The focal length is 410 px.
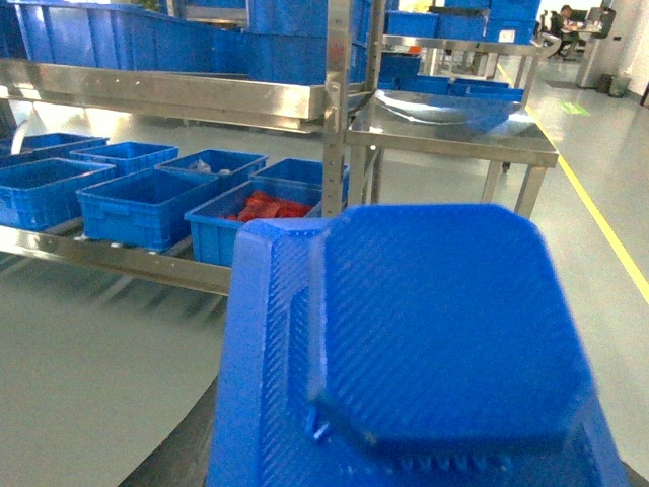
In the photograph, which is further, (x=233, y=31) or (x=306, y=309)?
(x=233, y=31)

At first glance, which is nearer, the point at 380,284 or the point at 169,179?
the point at 380,284

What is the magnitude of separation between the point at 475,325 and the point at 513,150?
1.10 m

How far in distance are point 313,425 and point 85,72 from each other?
48.61 inches

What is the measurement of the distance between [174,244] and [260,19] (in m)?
0.81

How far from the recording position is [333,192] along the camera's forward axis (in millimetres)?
1174

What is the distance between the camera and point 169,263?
1289 millimetres

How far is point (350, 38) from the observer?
3.225 feet

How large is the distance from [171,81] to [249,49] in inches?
20.25

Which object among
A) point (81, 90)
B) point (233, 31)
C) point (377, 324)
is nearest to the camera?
point (377, 324)

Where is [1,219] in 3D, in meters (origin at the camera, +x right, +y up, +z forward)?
(-1.149, 0.113, 1.406)

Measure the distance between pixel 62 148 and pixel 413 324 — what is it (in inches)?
94.07

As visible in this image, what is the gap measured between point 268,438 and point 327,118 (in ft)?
3.50

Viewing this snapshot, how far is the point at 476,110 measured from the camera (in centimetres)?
139.6

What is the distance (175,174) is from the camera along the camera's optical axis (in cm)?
168.2

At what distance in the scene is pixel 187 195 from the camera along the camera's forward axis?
144.0 centimetres

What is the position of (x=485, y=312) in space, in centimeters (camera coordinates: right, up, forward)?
(2.3, -0.9, 6.3)

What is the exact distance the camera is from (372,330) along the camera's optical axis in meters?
0.06

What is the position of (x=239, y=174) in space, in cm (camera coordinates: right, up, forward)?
(-41.1, 34.2, 178.4)

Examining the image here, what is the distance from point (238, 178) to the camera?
5.838 ft

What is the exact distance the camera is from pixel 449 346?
0.06 meters

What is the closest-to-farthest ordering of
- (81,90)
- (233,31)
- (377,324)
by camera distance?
1. (377,324)
2. (81,90)
3. (233,31)
